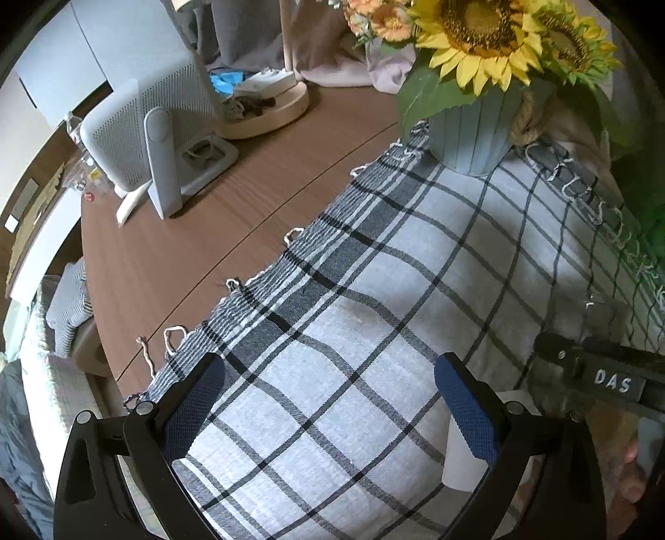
[request] Locate the checked cloth with one point. If something is missing from the image, reply "null".
[reply] (374, 332)
[request] Relative to the camera, is pixel (266, 75) nearer than pixel (461, 238)? Write 1 for yes and 0 for no.
[reply] 0
[request] If I'm looking through this camera, how far away is the brown table located at (207, 258)? If something is missing from the image, reply "null".
[reply] 25.2 cm
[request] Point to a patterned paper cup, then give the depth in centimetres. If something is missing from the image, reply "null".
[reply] null
[request] Camera-to-pixel (236, 119) range?
[reply] 30.5 cm
